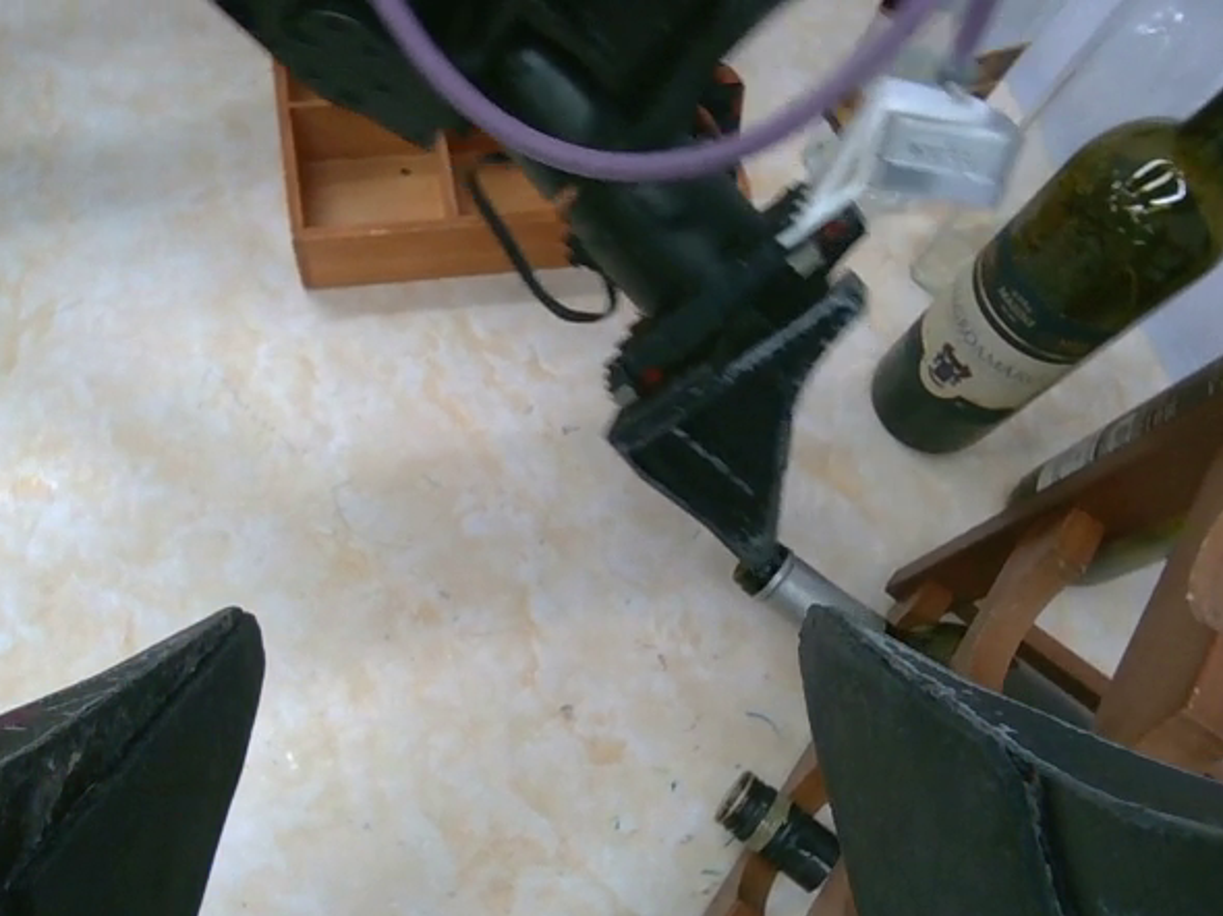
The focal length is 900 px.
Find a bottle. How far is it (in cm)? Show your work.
Pixel: (1132, 222)
Endpoints: (1101, 136), (1203, 275)
Apparent size = sqrt((1203 - 1101)^2 + (275 - 136)^2) = 172 px
Physical size ≈ 7.0 cm
Depth = focal length * physical size / apparent size = 900 * 7.0 / 172 = 36.6 cm
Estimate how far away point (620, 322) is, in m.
0.531
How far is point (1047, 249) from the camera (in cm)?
38.6
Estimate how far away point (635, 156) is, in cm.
28.2
